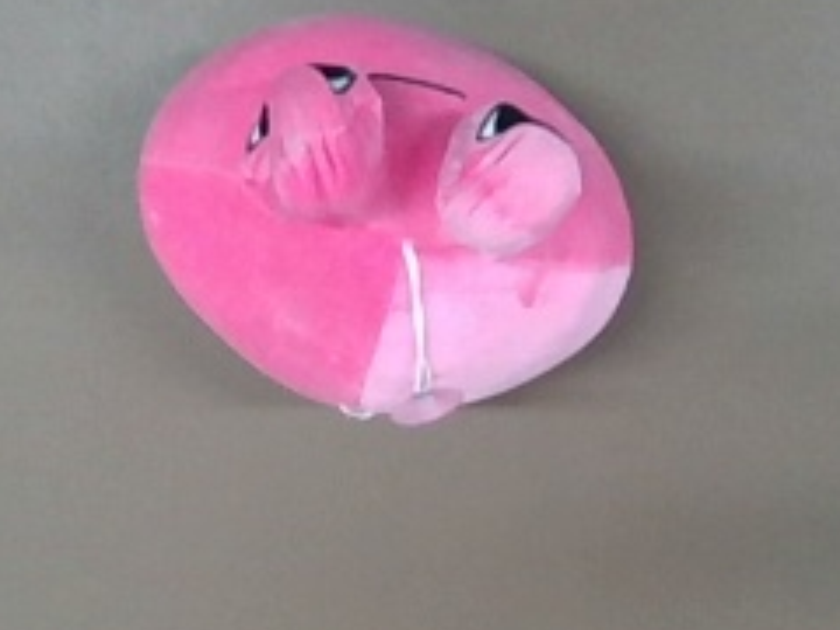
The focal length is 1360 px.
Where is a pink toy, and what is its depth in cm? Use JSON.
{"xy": [376, 208], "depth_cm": 46.6}
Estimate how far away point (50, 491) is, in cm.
62.2
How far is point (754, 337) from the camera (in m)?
0.595
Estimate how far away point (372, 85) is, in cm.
45.8
